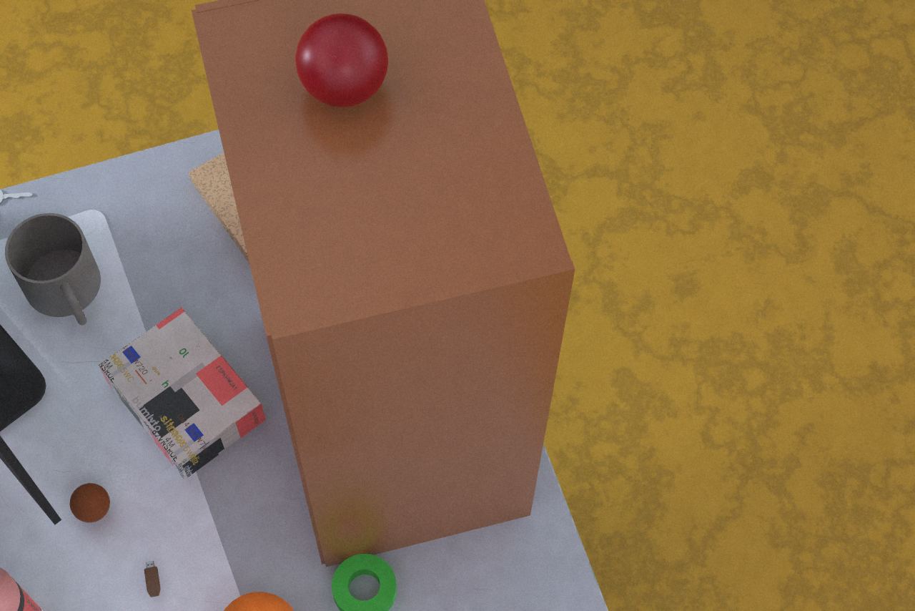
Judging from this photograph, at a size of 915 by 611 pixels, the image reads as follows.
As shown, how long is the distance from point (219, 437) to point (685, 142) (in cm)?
120.8

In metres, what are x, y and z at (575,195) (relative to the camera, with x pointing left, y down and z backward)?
(-0.193, -0.179, -2.438)

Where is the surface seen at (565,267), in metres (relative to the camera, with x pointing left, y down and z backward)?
(-0.076, -0.027, -1.047)

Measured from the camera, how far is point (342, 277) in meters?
1.042

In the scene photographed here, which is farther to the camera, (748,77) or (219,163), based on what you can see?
(748,77)

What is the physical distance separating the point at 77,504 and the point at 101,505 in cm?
2.3

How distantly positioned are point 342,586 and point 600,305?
3.176 ft

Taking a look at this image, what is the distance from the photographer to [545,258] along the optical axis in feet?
3.446

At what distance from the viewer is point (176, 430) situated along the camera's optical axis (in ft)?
5.008

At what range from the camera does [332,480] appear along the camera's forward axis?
4.254ft

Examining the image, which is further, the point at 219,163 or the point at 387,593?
the point at 219,163

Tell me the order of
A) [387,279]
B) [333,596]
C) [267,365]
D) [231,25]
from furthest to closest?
[267,365]
[333,596]
[231,25]
[387,279]

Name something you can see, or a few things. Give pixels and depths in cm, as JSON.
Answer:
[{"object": "ball", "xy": [342, 60], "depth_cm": 104.8}]

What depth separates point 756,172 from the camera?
2.462 meters

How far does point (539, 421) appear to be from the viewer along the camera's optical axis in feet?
4.271

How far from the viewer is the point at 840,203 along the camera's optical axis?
2.438 m

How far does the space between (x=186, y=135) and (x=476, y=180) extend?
1.488 metres

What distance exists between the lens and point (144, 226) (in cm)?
168.6
